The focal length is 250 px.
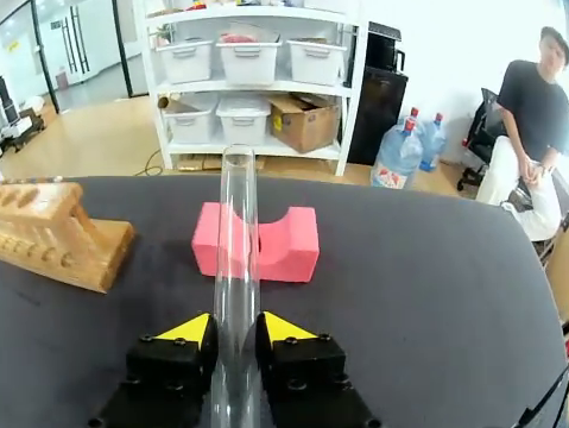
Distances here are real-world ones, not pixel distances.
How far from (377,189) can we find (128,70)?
367.2 cm

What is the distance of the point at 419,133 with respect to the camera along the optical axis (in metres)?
1.590

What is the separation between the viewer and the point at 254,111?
4.362 ft

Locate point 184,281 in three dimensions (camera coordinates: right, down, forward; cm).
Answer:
(-7.5, 5.1, 17.6)

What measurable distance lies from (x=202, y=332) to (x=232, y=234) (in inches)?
1.99

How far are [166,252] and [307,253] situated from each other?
11.6cm

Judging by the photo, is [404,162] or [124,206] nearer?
[124,206]

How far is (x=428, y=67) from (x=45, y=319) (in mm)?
2260

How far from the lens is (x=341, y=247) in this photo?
0.215 meters

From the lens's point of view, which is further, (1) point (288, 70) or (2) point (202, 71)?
(1) point (288, 70)

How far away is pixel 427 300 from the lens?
0.599 ft

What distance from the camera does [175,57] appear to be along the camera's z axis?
3.390 ft

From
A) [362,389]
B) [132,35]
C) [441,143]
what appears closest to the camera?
[362,389]

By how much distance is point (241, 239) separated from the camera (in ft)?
0.397

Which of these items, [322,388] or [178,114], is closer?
[322,388]

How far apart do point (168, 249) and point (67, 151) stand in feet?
8.821

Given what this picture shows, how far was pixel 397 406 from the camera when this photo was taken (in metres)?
0.120

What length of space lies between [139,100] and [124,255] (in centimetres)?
339.5

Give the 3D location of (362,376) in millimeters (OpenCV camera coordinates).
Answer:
(57, 106, 137)

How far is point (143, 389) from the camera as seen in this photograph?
0.053 metres

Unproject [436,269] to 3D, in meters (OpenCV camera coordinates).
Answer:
(0.150, 0.050, 0.207)

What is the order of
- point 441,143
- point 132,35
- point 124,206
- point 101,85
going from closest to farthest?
point 124,206 → point 441,143 → point 132,35 → point 101,85

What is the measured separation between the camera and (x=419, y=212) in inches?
10.30
